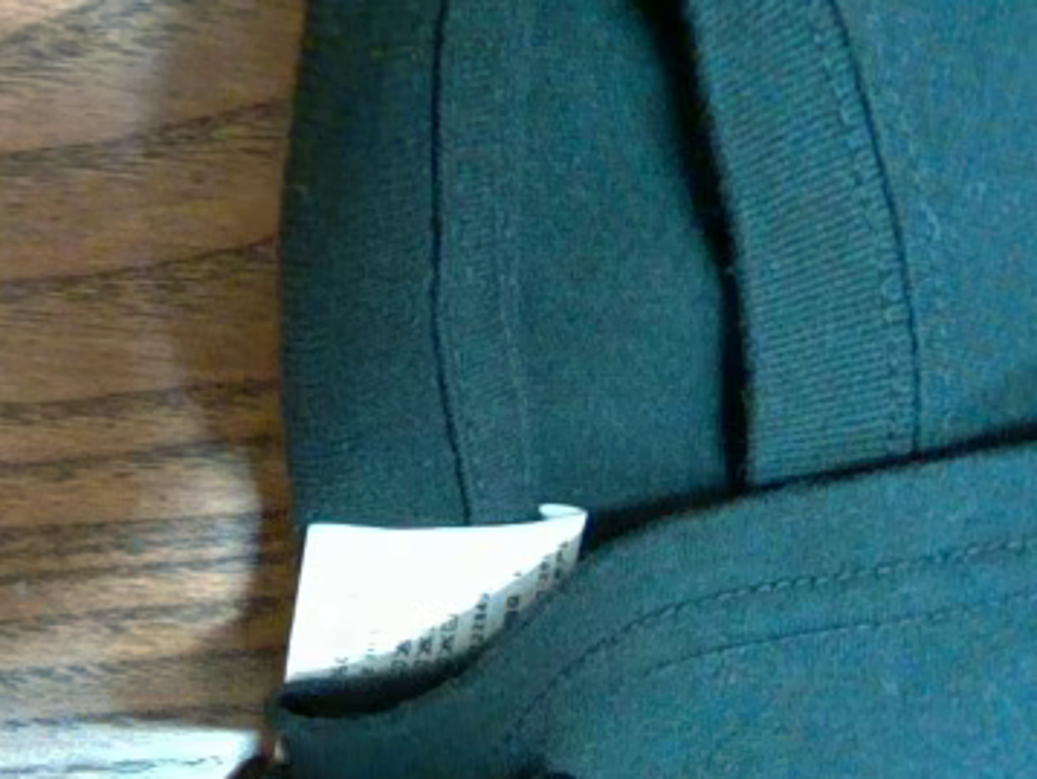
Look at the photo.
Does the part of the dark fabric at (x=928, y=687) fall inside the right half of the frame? Yes.
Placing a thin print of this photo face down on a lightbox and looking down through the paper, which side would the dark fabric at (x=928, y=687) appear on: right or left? Left.
